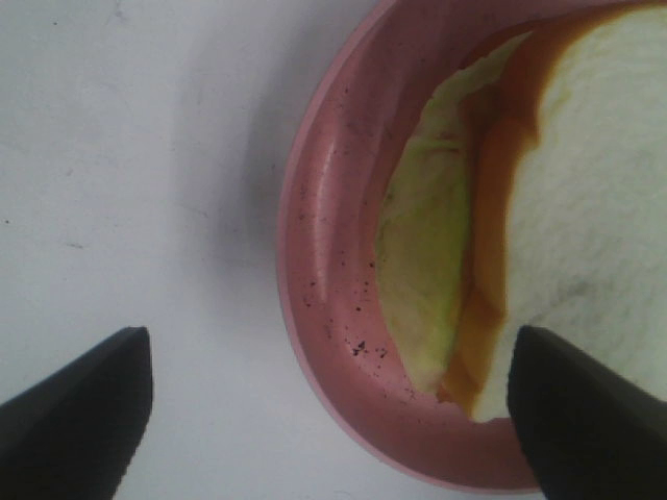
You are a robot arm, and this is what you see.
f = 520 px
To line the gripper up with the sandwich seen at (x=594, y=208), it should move 8.2 centimetres right and 2.0 centimetres up.
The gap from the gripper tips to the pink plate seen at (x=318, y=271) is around 7.9 centimetres.
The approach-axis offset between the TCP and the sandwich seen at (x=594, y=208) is 5.1 centimetres.
